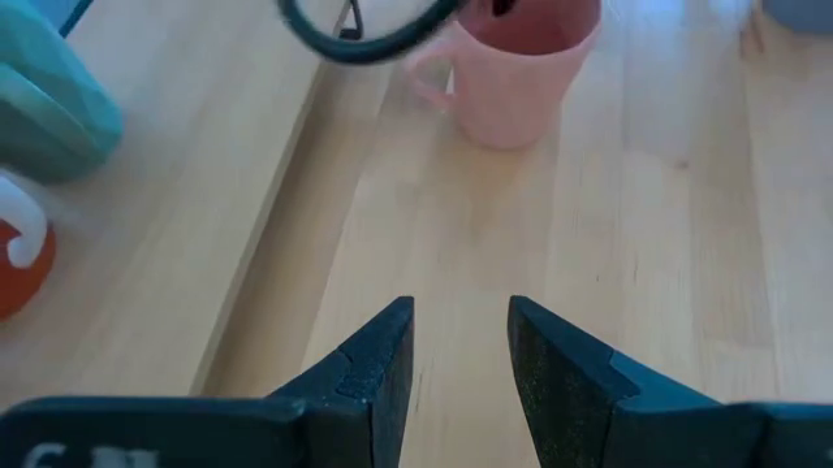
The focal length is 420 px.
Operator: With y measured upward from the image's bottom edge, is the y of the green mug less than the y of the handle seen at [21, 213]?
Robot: No
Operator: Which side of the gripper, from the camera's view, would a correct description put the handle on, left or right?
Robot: Left
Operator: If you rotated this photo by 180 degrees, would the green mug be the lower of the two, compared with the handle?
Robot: Yes
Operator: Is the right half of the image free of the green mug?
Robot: Yes
